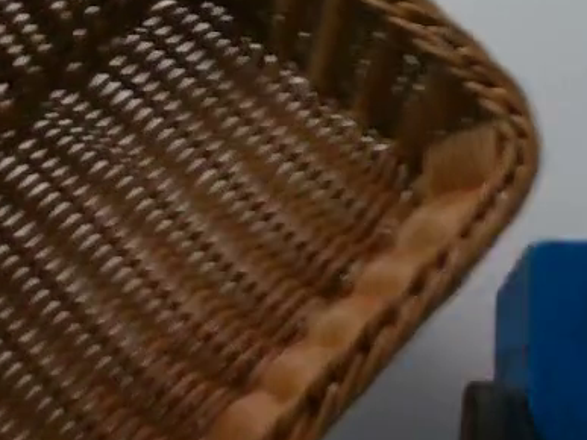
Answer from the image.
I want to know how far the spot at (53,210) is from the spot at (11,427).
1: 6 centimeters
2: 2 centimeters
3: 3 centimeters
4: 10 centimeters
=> 4
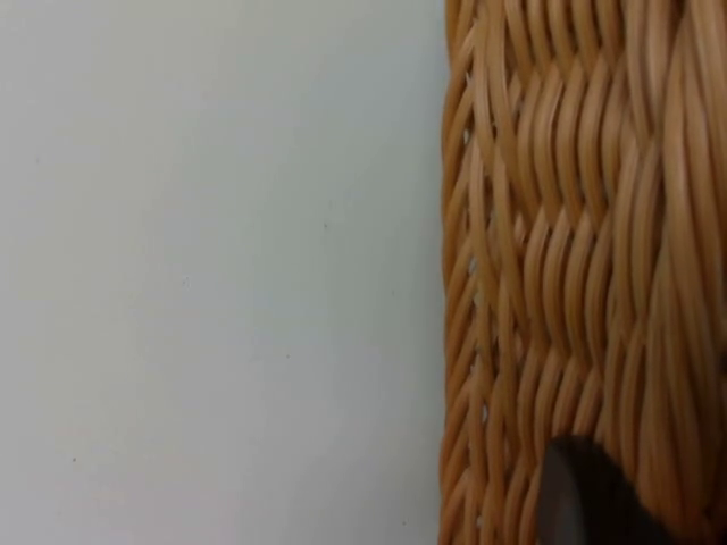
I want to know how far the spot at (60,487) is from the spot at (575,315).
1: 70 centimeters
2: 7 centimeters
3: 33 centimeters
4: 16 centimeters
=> 4
